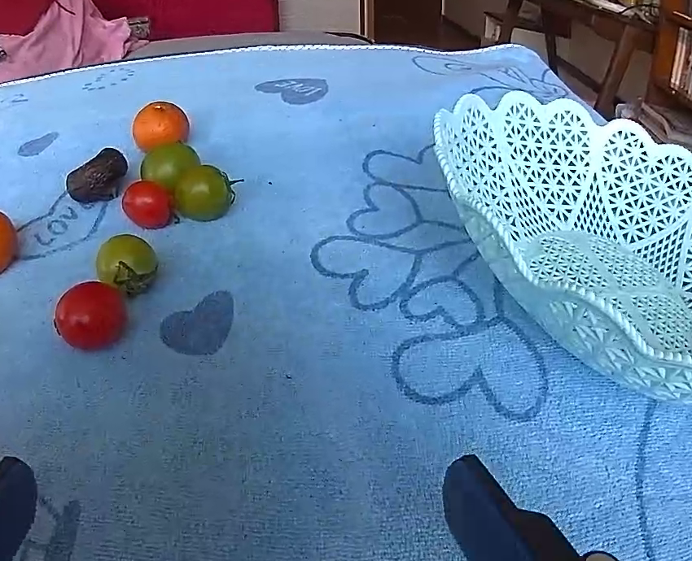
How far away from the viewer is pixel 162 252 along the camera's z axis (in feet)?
0.79

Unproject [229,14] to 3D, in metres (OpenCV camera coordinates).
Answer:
(-0.628, -1.661, 2.727)

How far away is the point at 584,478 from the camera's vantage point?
0.15m

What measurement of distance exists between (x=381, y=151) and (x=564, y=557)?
0.28 meters

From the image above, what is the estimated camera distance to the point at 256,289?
22.4cm

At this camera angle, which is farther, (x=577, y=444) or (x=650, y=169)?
(x=650, y=169)

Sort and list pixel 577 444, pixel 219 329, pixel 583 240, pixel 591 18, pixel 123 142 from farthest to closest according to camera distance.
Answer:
pixel 591 18 > pixel 123 142 > pixel 583 240 > pixel 219 329 > pixel 577 444

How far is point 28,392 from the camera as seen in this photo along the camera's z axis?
170 millimetres

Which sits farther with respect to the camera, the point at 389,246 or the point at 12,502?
the point at 389,246

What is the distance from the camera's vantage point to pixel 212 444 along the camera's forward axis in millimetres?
164

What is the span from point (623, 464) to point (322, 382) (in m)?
0.12

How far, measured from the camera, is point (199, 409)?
17.4 centimetres

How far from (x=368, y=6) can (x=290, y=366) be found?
11.672 ft

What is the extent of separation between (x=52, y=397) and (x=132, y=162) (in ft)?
0.63

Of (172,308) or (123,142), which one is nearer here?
(172,308)

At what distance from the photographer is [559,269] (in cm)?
23.2

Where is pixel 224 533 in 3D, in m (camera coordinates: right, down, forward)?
(-0.036, 0.080, 0.140)

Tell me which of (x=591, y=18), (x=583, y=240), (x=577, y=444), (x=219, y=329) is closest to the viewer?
(x=577, y=444)

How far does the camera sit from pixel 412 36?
399.2 centimetres

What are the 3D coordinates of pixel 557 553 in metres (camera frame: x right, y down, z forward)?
(0.039, 0.045, 0.072)

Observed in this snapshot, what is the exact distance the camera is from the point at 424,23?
180.47 inches

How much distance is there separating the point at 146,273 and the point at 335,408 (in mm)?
103

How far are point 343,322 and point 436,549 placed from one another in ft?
0.33
